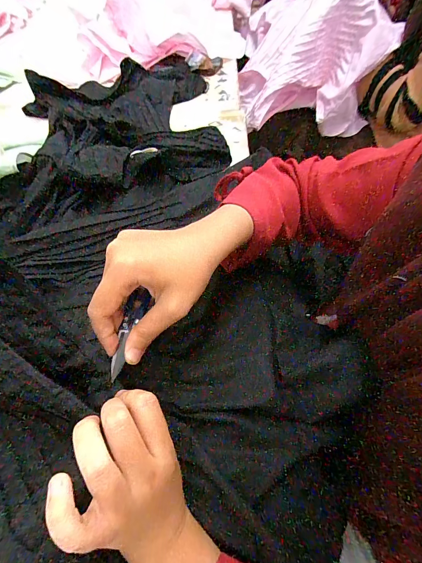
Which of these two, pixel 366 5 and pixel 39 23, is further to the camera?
pixel 39 23

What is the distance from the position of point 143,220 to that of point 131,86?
466 millimetres

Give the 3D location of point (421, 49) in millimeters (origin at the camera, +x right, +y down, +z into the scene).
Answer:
(466, -511, 712)

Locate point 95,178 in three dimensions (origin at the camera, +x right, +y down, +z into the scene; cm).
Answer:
(-18.2, -15.7, 47.1)

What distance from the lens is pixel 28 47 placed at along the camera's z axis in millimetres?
1153

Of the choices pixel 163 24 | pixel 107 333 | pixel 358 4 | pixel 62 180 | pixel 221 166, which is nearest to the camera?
pixel 107 333

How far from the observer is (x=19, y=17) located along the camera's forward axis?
3.721 feet

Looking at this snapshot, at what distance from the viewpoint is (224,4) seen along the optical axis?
1.06 metres

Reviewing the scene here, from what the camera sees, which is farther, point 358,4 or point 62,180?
point 358,4

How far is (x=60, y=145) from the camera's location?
498 mm

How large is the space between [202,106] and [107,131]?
0.26 metres

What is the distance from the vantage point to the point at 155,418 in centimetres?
18.2

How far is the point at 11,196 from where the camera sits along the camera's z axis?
0.45 m

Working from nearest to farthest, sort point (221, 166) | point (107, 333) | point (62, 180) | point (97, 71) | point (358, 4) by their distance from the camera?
point (107, 333)
point (62, 180)
point (221, 166)
point (358, 4)
point (97, 71)

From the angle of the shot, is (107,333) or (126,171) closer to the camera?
(107,333)

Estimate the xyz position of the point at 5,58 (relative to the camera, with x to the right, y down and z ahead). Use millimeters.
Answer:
(-712, -760, 1064)

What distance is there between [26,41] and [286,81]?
1.02 metres

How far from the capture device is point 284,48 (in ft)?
2.73

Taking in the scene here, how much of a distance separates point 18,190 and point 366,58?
2.704ft

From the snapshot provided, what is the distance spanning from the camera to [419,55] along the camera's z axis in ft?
2.32

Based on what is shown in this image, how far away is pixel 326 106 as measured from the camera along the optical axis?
0.80 meters

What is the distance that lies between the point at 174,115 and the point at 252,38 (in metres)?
0.81

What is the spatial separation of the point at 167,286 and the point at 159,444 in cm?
10.3
